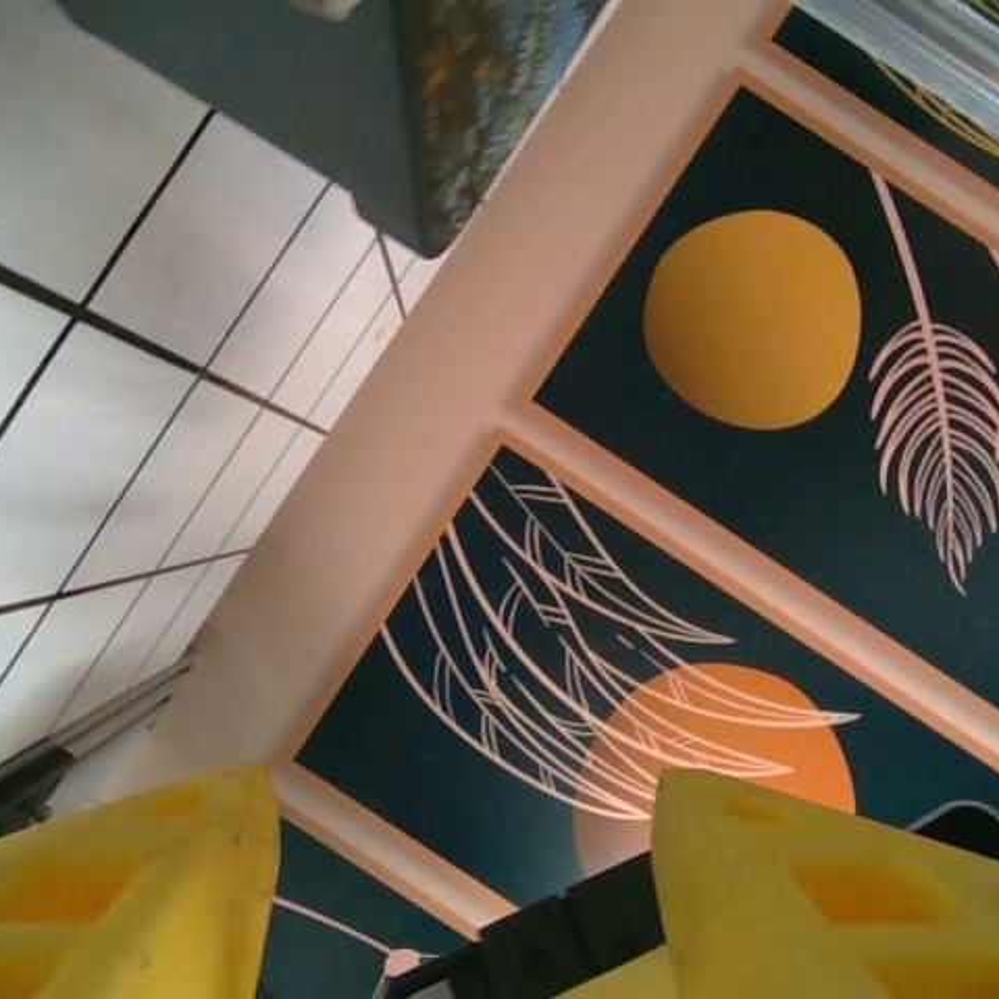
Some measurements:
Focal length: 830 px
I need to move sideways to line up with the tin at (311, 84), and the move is 18 millimeters to the left.
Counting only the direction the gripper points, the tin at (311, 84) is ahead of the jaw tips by 39 millimeters.
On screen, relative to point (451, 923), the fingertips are higher.
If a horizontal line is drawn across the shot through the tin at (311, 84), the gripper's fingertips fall below it.
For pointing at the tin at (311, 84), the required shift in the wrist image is up.
